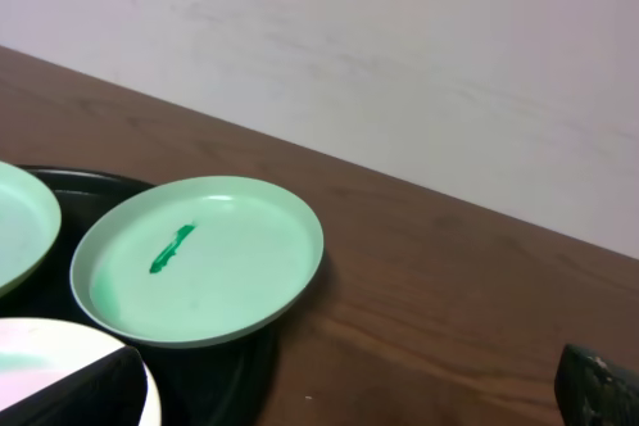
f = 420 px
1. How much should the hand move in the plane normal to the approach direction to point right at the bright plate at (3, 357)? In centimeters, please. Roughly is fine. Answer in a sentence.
Move the gripper 20 centimeters to the left and 9 centimeters down.
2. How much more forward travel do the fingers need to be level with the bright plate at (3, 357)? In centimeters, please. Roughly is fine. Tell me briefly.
That'd be 11 centimeters.
